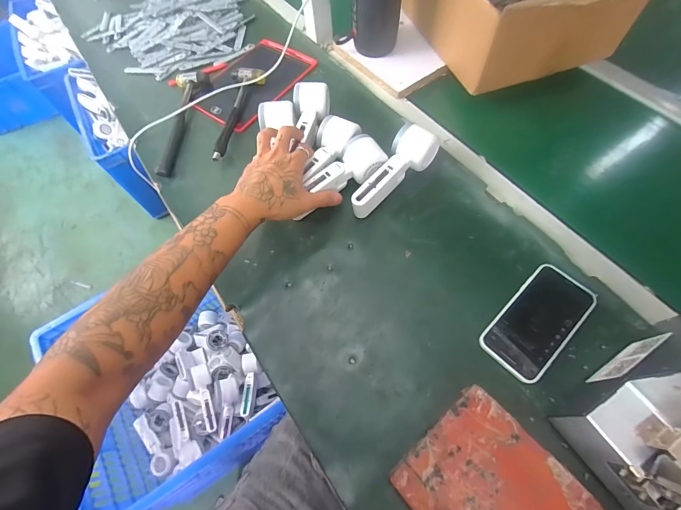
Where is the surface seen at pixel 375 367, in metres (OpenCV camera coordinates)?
(0.042, 0.136, 0.407)

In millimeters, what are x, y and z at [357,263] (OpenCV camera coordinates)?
(23, 11, 467)

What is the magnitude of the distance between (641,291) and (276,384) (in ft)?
1.54

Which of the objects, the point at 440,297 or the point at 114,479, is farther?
the point at 114,479

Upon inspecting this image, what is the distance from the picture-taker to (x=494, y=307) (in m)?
0.42

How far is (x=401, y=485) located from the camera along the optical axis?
0.32 metres

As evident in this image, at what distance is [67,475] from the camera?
219mm

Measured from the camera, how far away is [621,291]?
0.43m

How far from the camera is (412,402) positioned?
38.7 cm

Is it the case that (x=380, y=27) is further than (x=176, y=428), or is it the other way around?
(x=176, y=428)

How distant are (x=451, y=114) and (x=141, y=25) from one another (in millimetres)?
699

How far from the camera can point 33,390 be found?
0.25 m

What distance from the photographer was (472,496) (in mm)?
312

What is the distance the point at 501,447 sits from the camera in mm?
329

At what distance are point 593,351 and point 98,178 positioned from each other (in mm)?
1906

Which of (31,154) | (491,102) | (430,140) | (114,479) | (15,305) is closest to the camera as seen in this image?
(430,140)

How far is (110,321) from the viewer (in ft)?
0.98

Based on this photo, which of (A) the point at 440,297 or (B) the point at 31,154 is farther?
(B) the point at 31,154

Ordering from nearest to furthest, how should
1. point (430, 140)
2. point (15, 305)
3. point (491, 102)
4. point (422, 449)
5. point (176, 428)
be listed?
point (422, 449)
point (430, 140)
point (491, 102)
point (176, 428)
point (15, 305)

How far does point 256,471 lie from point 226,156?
0.51 meters

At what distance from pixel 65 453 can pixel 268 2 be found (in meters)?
0.93

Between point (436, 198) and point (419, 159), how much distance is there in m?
0.06

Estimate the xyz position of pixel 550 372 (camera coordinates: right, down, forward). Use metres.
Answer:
(0.241, 0.135, 0.389)
